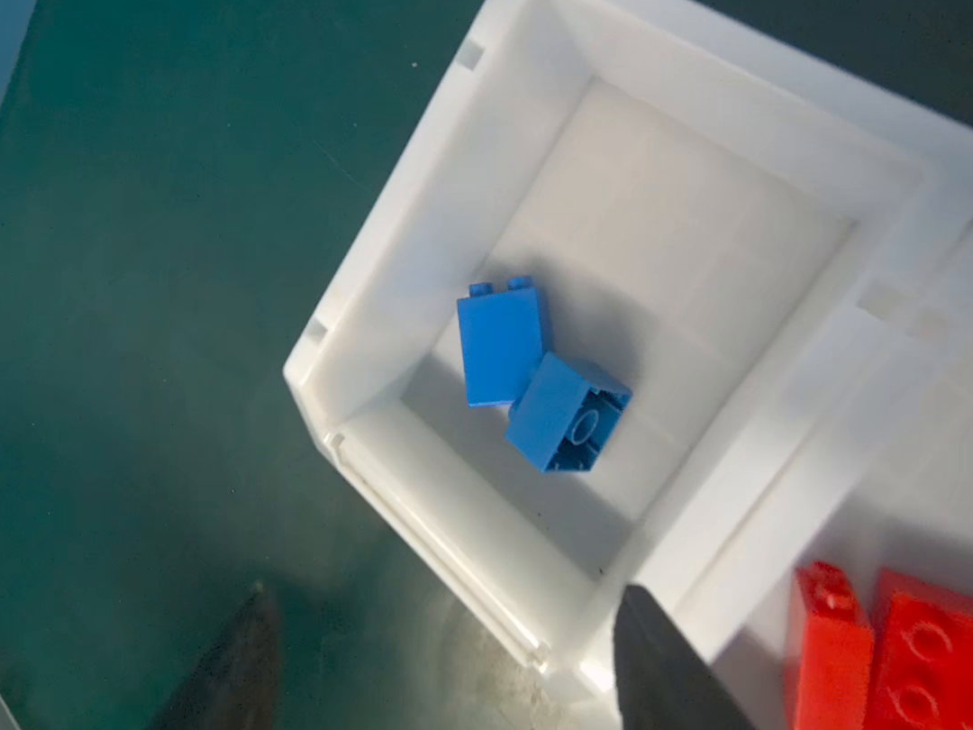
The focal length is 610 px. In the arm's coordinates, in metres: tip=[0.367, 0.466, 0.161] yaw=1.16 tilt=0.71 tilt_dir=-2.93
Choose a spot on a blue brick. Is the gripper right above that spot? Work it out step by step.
Blue brick: pixel (569, 408)
Where the gripper would land: (598, 467)
Offset right in the picture ≈ -0.002 m
Offset up in the picture ≈ 0.023 m
Picture right, in the arm's axes = (cos(yaw), sin(yaw)) = (cos(1.16), sin(1.16)) = (0.399, 0.917)
Picture up, in the arm's axes = (-sin(yaw), cos(yaw)) = (-0.917, 0.399)
Move = offset right × picture right + offset up × picture up = -0.002 × (0.399, 0.917) + 0.023 × (-0.917, 0.399) = (-0.022, 0.007) m
Goal = tip + move = (0.367, 0.466) + (-0.022, 0.007) = (0.345, 0.473) m
Length of the move = √((-0.022)² + 0.007²) = 0.023 m
Lined up (within 0.02 m)? 0.023 ≥ 0.02, so no
